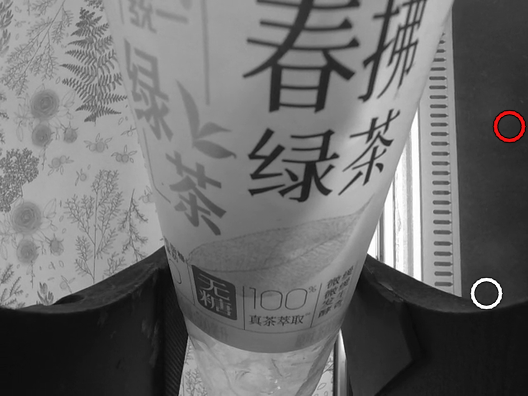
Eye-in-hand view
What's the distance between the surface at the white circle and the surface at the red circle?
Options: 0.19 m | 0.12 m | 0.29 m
0.19 m
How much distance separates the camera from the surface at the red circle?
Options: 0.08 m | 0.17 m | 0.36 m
0.36 m
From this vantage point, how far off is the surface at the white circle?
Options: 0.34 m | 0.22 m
0.34 m
